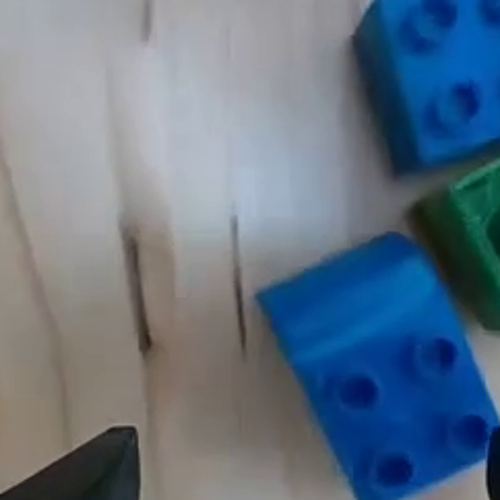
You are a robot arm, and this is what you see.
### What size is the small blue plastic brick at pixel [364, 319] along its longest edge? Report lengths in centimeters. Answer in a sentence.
A ruler laid along the small blue plastic brick at pixel [364, 319] would read about 4.6 centimeters.

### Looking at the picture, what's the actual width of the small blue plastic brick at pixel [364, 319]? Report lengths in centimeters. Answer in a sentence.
A grasp on the small blue plastic brick at pixel [364, 319] requires a jaw opening of about 3.1 centimeters.

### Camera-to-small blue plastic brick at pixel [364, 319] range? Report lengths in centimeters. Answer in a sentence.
From the viewpoint of this photo, the small blue plastic brick at pixel [364, 319] is 12.4 centimeters away.

